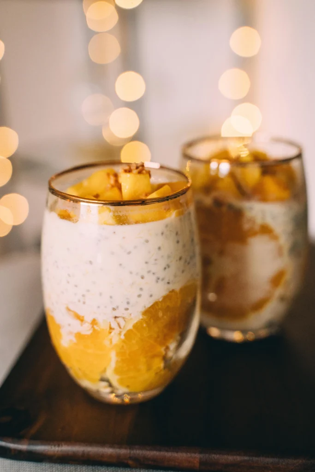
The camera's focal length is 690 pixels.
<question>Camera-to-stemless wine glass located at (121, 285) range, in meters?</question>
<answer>0.324</answer>
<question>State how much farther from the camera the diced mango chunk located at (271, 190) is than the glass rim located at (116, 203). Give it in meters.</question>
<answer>0.075</answer>
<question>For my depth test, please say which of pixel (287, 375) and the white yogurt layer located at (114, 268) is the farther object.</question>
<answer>pixel (287, 375)</answer>
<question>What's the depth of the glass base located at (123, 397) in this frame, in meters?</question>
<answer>0.360</answer>
